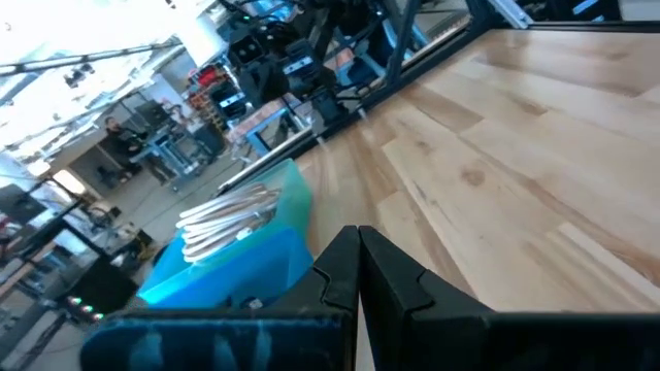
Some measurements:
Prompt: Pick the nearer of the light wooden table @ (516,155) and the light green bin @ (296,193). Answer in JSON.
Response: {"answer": "light wooden table"}

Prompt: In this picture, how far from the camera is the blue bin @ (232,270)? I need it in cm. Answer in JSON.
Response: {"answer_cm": 39.2}

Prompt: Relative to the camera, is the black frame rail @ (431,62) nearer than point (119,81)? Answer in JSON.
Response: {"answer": true}

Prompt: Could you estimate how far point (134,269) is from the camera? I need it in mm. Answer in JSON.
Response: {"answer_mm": 3797}

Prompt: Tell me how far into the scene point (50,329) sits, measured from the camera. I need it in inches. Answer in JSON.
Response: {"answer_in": 116.5}

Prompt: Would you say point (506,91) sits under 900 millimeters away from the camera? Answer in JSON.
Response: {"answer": true}

